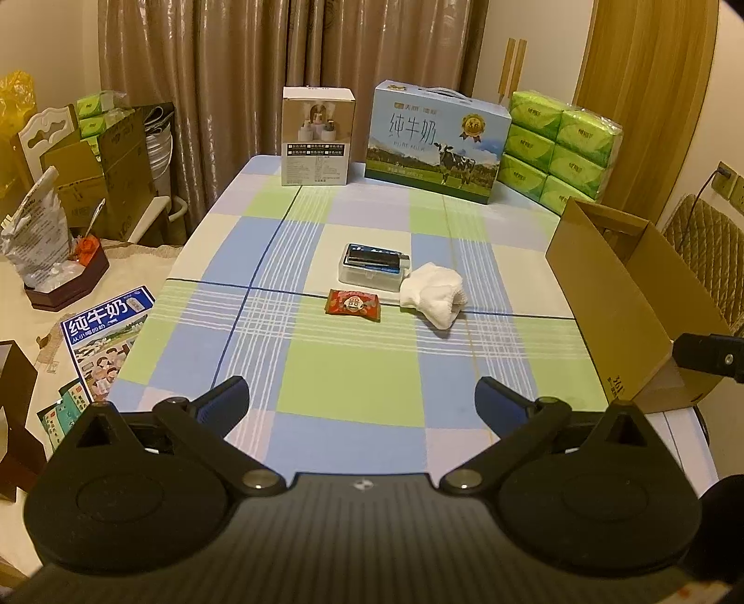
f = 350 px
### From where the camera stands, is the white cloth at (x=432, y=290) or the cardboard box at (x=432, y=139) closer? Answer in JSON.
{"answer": "white cloth"}

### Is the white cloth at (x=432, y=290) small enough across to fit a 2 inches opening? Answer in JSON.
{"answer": false}

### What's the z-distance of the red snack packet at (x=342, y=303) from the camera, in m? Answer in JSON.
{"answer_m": 0.428}

